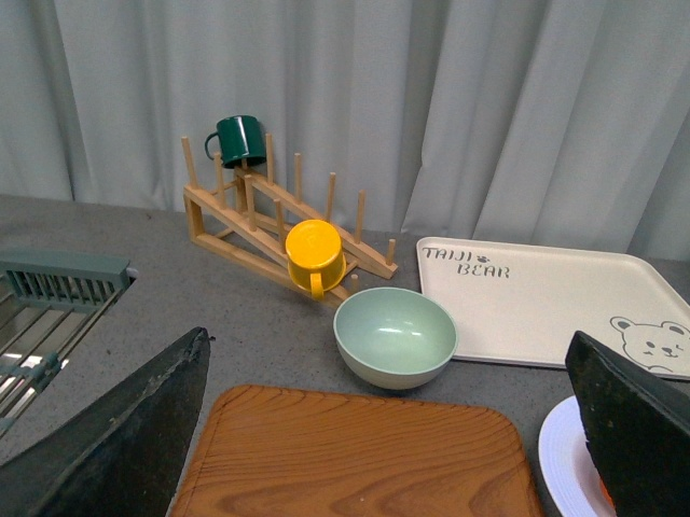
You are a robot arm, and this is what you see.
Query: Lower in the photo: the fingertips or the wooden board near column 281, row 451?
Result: The wooden board near column 281, row 451.
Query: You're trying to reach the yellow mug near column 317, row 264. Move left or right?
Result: left
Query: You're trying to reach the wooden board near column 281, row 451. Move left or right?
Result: left
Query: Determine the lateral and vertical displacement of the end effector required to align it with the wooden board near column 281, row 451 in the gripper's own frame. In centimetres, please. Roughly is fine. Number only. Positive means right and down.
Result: (-7, 27)
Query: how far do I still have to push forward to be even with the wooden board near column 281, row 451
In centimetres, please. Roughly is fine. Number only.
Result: 17
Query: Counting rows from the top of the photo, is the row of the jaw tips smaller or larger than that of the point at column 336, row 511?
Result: Smaller.
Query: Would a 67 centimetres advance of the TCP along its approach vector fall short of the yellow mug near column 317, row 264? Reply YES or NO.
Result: NO.
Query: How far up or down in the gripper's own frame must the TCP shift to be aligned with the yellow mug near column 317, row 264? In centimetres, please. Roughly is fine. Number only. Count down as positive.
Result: 18
